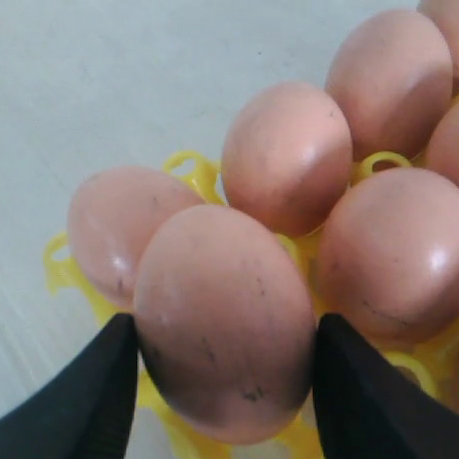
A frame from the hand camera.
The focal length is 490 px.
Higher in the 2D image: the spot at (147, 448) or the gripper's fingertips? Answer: In the 2D image, the gripper's fingertips appear higher than the spot at (147, 448).
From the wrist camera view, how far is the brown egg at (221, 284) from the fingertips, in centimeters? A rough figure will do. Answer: The brown egg at (221, 284) is 3 centimeters away.
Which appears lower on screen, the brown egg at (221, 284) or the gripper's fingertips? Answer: In the photo, the gripper's fingertips appear lower than the brown egg at (221, 284).
